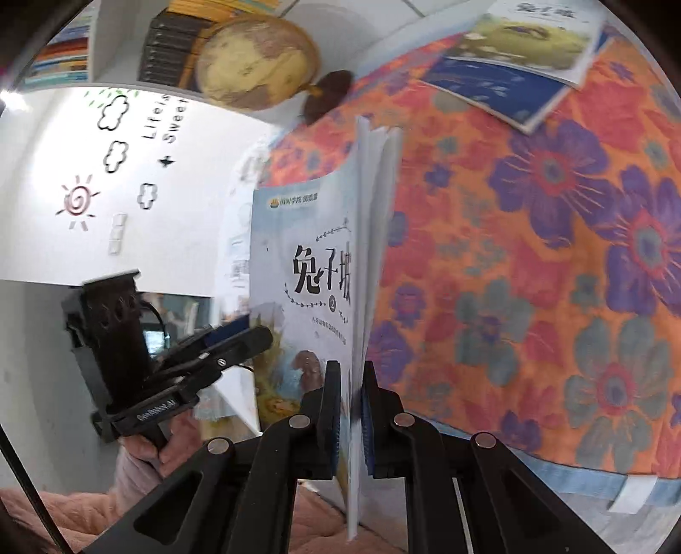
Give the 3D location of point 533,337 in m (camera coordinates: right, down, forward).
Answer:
(0.117, 0.022, 0.130)

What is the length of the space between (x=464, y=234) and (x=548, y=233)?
64 millimetres

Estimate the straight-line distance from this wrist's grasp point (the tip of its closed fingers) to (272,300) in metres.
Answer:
0.087

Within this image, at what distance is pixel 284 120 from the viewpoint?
1.569ft

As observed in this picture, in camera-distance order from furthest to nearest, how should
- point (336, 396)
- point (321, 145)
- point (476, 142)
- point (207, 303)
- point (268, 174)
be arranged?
point (207, 303)
point (268, 174)
point (321, 145)
point (476, 142)
point (336, 396)

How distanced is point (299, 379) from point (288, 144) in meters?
0.406

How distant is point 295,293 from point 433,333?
0.104 m

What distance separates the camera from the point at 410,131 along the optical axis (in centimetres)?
21.1

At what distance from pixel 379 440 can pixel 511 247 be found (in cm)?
14.6

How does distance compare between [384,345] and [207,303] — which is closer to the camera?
[384,345]

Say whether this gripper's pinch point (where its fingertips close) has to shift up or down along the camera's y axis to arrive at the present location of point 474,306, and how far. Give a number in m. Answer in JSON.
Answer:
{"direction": "up", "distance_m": 0.034}

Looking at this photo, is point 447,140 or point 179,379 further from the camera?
point 447,140

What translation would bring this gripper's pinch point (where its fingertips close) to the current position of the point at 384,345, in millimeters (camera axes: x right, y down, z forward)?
(34, 0, 92)

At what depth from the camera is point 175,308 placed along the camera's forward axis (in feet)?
5.848

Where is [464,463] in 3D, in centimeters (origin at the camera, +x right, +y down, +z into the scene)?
(3.7, 4.9, 6.2)

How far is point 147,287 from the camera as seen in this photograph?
1.241 metres

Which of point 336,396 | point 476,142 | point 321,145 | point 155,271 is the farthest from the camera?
point 155,271

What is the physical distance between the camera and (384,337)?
22.2cm

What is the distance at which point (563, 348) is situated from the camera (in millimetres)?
113

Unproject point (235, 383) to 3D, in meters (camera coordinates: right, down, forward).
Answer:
(-0.235, 0.177, 0.518)

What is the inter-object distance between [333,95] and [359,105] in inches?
3.91

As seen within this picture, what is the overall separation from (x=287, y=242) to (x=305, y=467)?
0.140 metres

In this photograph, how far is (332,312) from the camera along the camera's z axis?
15.2cm

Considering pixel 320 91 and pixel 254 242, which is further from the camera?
pixel 320 91

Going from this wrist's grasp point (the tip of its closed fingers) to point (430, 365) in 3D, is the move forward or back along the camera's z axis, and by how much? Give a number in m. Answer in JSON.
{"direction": "forward", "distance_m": 0.056}

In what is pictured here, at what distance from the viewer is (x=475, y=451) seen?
6.1cm

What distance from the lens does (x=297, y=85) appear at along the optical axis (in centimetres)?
32.2
